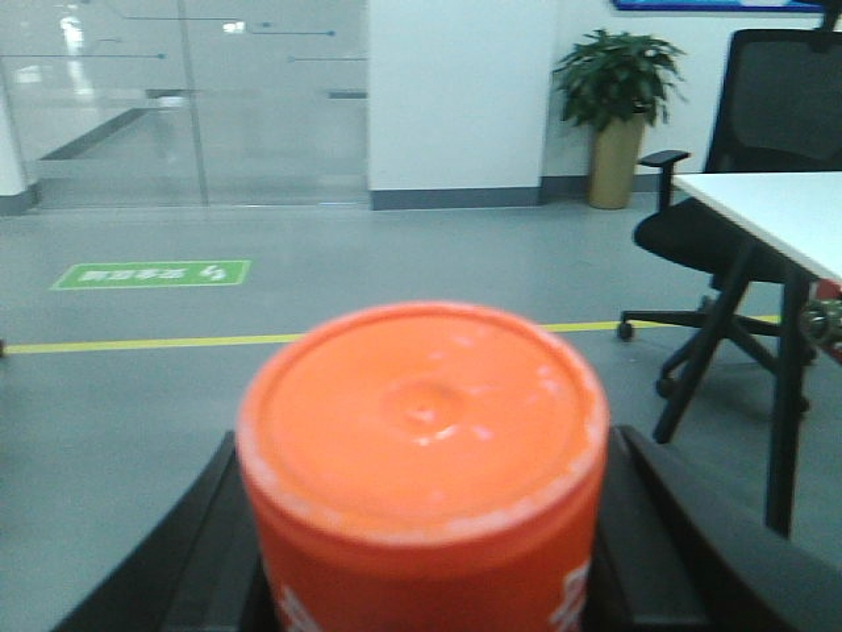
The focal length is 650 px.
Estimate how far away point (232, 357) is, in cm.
215.2
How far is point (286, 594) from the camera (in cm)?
7.6
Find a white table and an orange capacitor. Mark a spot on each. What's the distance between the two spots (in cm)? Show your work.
White table: at (776, 212), depth ≈ 125.4 cm
Orange capacitor: at (421, 410), depth ≈ 8.1 cm
Difference in the image plane ≈ 69.6 cm
Depth difference = 125.4 − 8.1 = 117.3 cm
Straight-line distance = √(difference in the image plane² + depth difference²) = √(69.6² + 117.3²) = 136.4 cm
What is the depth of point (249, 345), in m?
2.226
